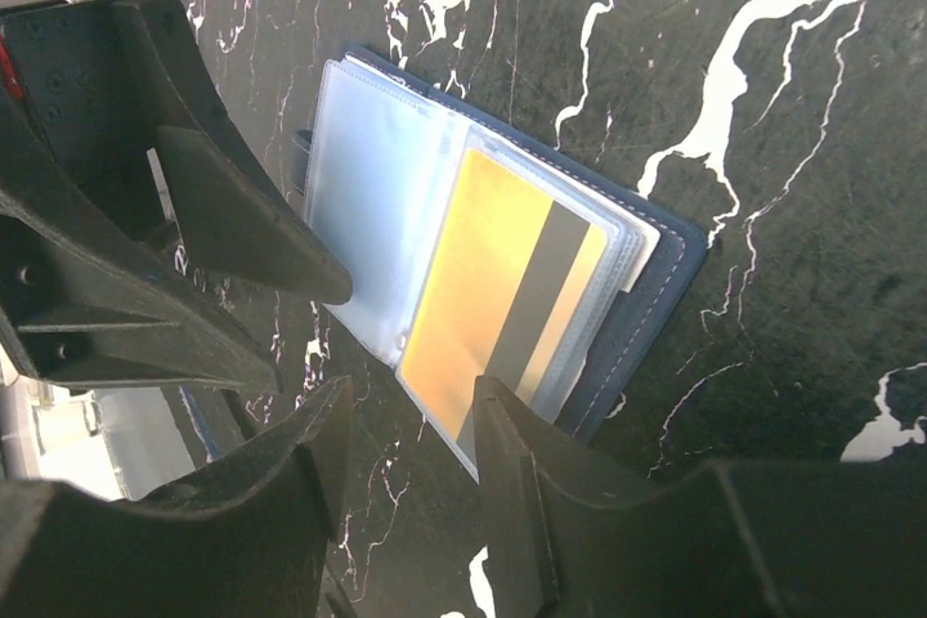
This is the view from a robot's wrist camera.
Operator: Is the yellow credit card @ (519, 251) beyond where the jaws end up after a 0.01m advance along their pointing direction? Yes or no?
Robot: Yes
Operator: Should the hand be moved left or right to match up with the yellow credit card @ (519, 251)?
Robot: Right
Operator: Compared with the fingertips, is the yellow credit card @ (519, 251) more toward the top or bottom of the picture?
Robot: Top
